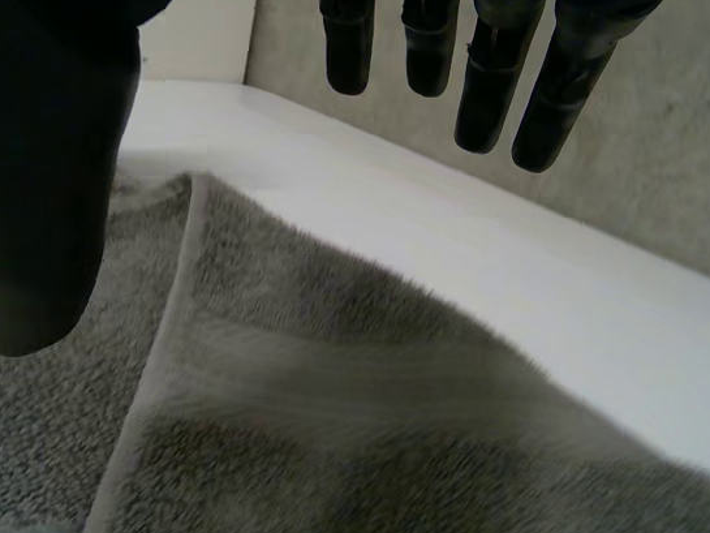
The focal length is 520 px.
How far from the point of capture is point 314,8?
2.736 feet

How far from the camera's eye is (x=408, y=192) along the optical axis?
23.56 inches

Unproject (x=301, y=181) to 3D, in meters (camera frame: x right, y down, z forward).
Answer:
(-0.057, -0.089, 0.541)

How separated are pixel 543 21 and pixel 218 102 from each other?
0.447m

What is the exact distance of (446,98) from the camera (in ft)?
2.397

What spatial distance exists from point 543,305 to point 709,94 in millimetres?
325

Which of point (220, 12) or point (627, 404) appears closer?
point (627, 404)

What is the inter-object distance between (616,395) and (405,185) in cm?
34.3

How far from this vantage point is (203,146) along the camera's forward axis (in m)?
0.552

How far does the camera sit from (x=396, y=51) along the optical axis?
2.508 feet

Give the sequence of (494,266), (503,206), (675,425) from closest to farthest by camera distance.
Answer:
(675,425) → (494,266) → (503,206)

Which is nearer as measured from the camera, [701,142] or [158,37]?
[701,142]

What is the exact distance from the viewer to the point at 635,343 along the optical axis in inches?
16.58

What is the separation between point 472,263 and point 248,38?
25.97 inches

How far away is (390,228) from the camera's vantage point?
0.497m

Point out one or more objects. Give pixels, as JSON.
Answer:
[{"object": "towel", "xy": [370, 463]}]

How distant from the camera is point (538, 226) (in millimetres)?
608

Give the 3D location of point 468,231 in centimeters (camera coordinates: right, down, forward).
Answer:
(11.7, -3.6, 54.1)
